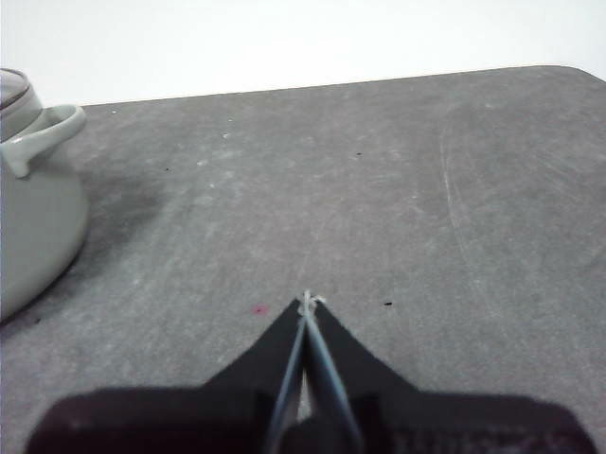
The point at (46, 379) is 0 mm above the table.
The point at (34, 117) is 121 mm above the table.
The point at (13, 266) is 48 mm above the table.
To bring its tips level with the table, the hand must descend 114 mm.
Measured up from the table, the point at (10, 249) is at 59 mm.
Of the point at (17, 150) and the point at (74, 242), the point at (17, 150) is higher.
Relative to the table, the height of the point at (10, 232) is 68 mm.
